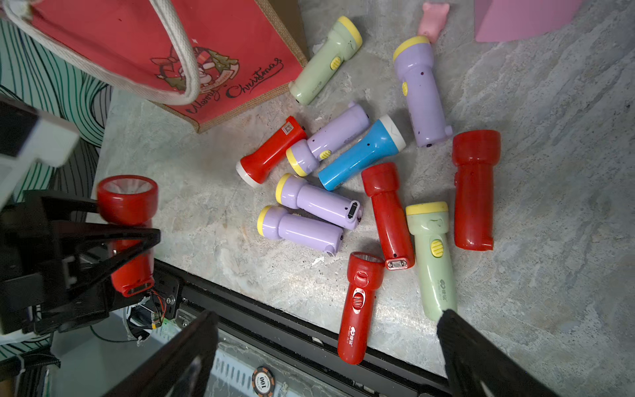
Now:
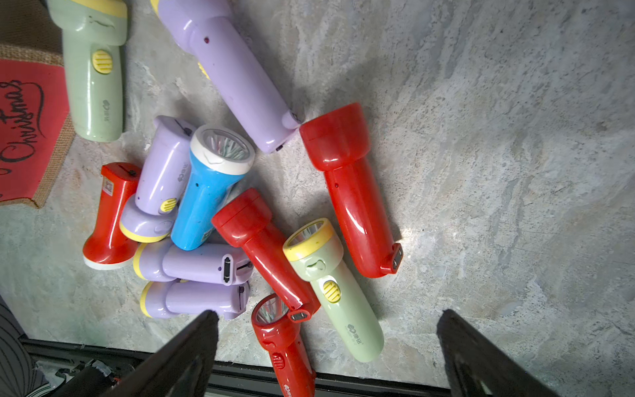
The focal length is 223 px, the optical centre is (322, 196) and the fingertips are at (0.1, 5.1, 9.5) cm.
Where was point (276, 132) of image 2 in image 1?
[439, 133]
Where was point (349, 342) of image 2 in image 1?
[436, 296]
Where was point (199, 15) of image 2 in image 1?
[423, 61]
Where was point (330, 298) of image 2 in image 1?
[434, 252]
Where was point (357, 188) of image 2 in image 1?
[481, 182]
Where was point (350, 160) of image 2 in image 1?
[487, 161]
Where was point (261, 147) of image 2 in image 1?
[418, 140]
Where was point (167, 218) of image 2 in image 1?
[317, 163]
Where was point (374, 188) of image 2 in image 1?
[491, 189]
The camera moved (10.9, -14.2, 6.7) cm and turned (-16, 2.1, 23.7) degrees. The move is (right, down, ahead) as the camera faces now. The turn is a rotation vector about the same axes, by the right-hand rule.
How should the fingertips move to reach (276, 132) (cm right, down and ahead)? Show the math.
In image 1: (439, 133)
Lens distortion: small
Without the rotation = (439, 133) rotated by (16, -2.1, -23.7) degrees = (393, 12)
Shift in y = 12 - 132 = -120 px
Pixels from centre = 12 - 196 = -184 px
Depth = (focal length * move down - pixels from centre * move ahead) / shift = (223 * (-14.2) - (-184) * 6.7) / (-120) = (-3166.6 - (-1232.8)) / (-120) = -1933.8 / (-120) = 16.1 cm
Right of the camera ~ -3.4 cm
Down from the camera ~ -4.3 cm
Offset = (right, down, depth) - fingertips = (-3.4, -4.3, 16.1) - (0.1, 5.1, 9.5) = (-3.5, -9.4, 6.6) cm
Is that point where the fingertips would close? no
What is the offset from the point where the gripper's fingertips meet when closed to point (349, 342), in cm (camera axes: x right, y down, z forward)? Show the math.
In image 1: (436, 296)
Lens distortion: small
Without the rotation = (436, 296) rotated by (16, -2.1, -23.7) degrees = (437, 181)
Shift in y = 181 - 342 = -161 px
Pixels from centre = 181 - 196 = -15 px
Depth = (focal length * move down - pixels from centre * move ahead) / shift = (223 * (-14.2) - (-15) * 6.7) / (-161) = (-3166.6 - (-100.5)) / (-161) = -3066.1 / (-161) = 19.0 cm
Right of the camera ~ 2.3 cm
Down from the camera ~ 11.6 cm
Offset = (right, down, depth) - fingertips = (2.3, 11.6, 19.0) - (0.1, 5.1, 9.5) = (2.2, 6.5, 9.5) cm
Is that point where the fingertips would close? no
